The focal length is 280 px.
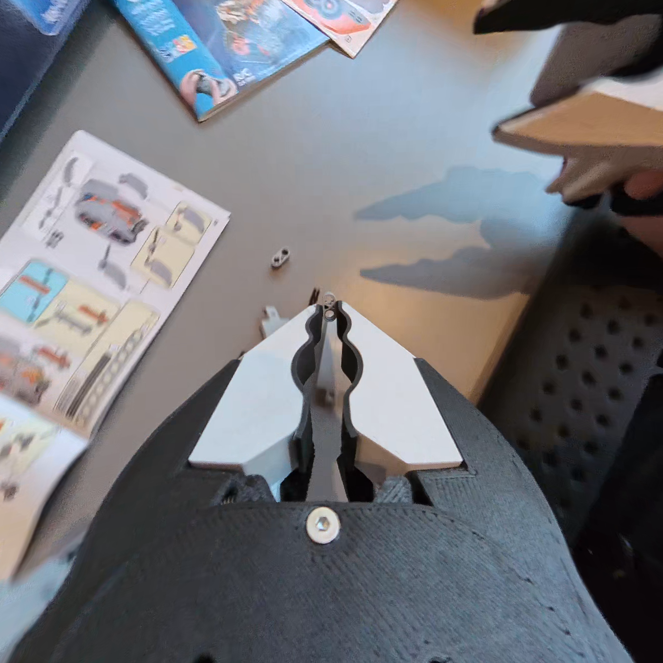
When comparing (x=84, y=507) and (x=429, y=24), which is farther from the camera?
(x=429, y=24)

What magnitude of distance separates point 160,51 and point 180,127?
55 millimetres

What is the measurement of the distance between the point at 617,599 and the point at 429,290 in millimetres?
232

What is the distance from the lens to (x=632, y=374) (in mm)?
200

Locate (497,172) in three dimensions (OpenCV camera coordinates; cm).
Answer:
(13.4, -12.9, 22.5)

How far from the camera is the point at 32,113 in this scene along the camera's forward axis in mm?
202

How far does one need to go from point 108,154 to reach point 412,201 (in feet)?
0.750

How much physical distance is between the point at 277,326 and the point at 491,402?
6.48 inches

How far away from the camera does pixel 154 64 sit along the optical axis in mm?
211

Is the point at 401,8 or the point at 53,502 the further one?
the point at 401,8

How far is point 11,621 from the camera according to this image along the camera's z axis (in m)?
0.111

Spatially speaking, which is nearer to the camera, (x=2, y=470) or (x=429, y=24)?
(x=2, y=470)

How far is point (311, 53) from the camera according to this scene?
8.65 inches

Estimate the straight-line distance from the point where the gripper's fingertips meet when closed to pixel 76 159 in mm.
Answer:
219

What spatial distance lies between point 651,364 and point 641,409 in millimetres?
40

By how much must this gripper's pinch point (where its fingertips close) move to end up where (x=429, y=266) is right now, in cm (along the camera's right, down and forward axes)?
(7.7, -3.6, 6.4)

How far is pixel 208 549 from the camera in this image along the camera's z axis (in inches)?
1.86

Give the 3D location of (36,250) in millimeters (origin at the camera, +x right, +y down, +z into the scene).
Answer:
(-206, -56, 195)

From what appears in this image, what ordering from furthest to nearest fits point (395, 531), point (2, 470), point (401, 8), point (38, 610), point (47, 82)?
point (401, 8)
point (47, 82)
point (2, 470)
point (38, 610)
point (395, 531)

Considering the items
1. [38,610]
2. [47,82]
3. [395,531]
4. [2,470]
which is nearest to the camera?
[395,531]

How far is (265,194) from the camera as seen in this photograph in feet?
0.693

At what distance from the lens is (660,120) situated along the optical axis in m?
0.085

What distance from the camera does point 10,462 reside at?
17.4 centimetres

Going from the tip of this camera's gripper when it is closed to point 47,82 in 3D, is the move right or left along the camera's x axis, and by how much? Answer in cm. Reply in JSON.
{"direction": "left", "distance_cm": 20.8}

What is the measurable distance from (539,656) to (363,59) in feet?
1.052

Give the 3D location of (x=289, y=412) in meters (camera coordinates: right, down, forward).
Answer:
(-0.012, 0.022, 0.076)

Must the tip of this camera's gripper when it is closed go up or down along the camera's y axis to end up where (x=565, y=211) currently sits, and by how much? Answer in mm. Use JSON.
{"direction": "up", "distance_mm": 84}
